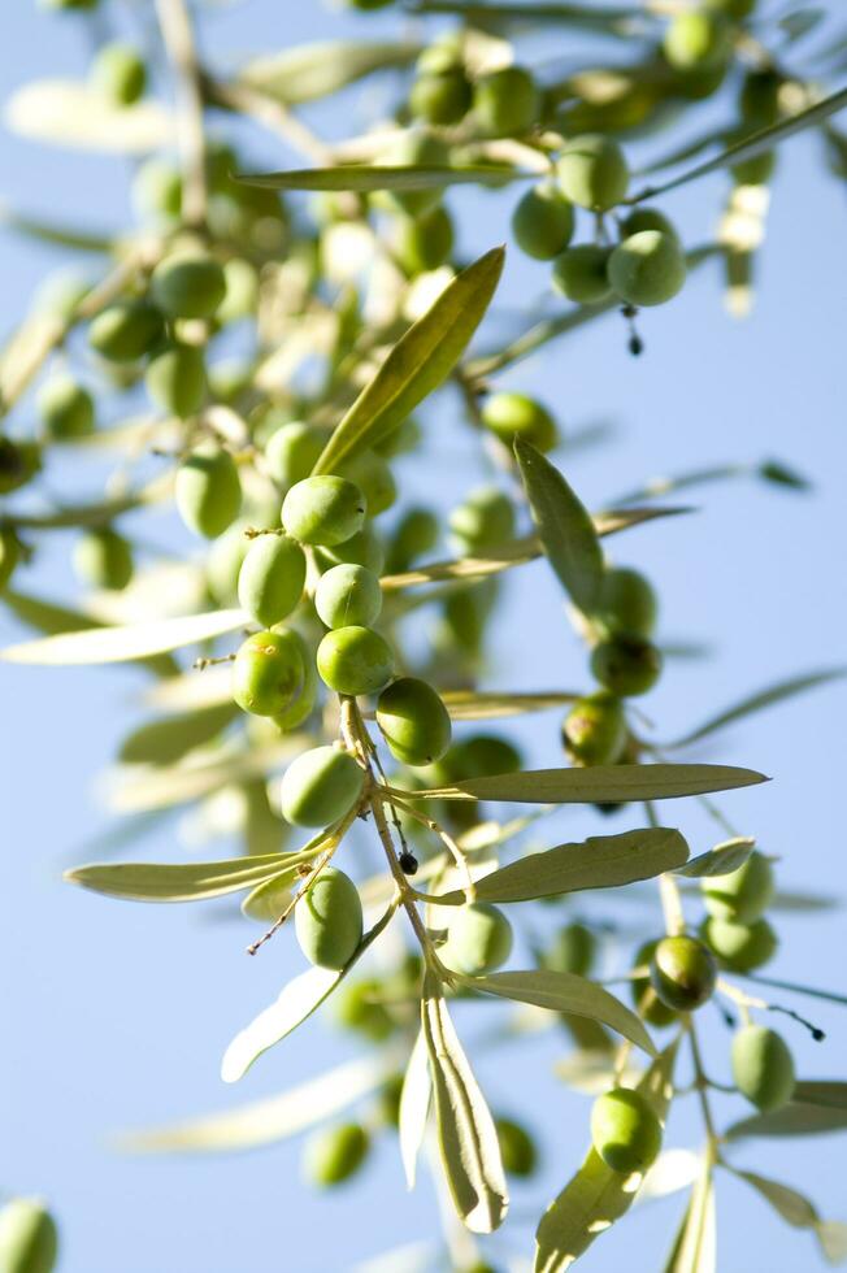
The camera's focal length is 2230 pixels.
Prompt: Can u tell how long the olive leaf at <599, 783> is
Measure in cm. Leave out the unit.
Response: 6.6

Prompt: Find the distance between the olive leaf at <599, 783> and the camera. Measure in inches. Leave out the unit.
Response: 16.5

